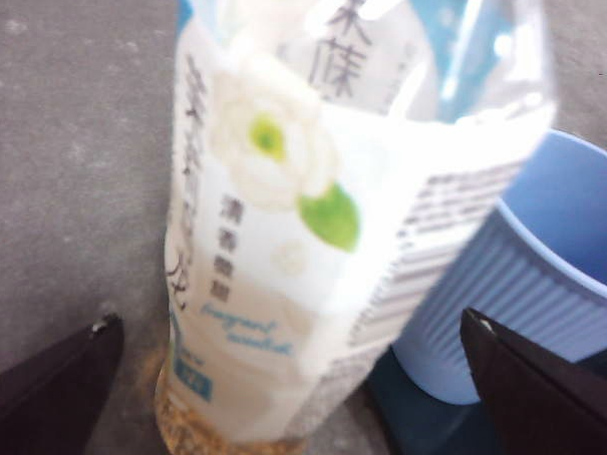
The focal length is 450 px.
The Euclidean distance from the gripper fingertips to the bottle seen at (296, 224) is 2.4 in.
